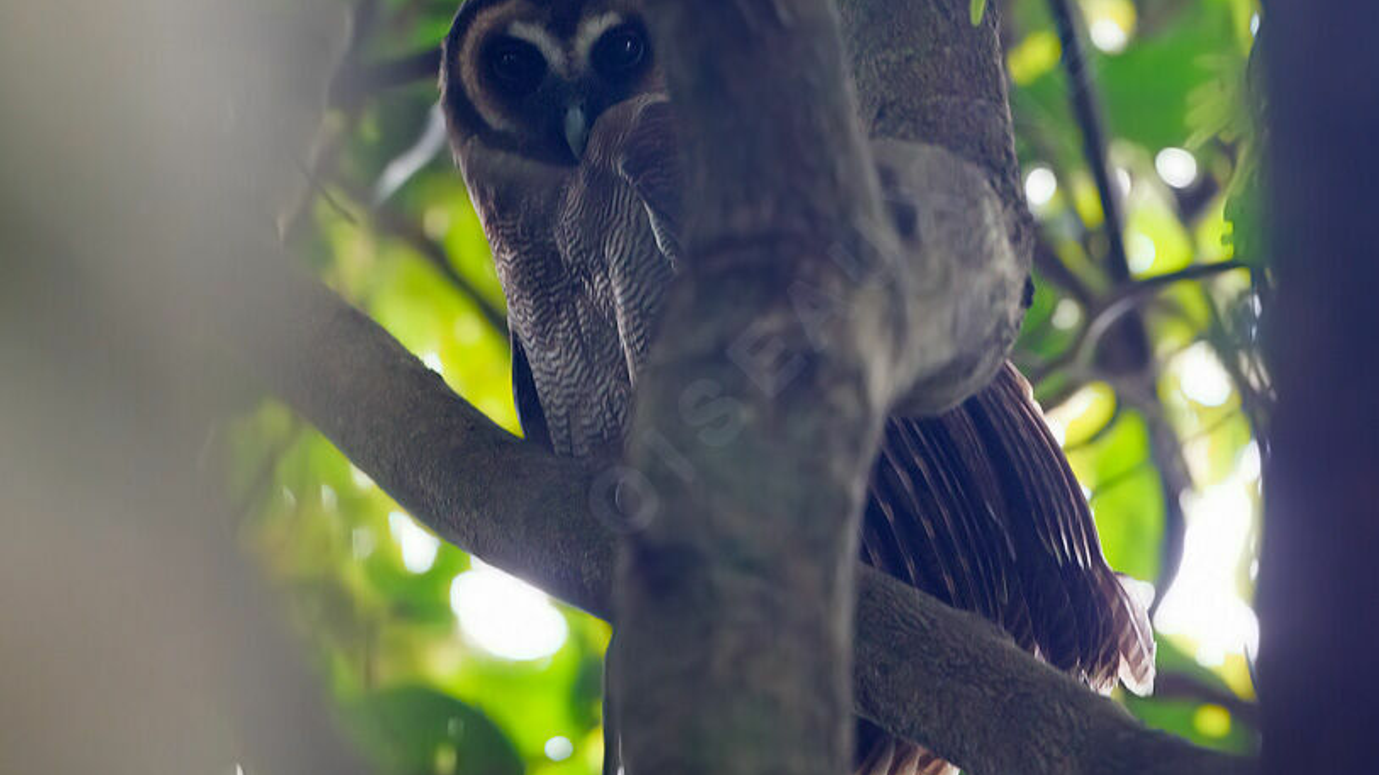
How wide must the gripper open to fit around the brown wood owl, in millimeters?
~201mm.
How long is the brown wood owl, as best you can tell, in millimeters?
~478mm.
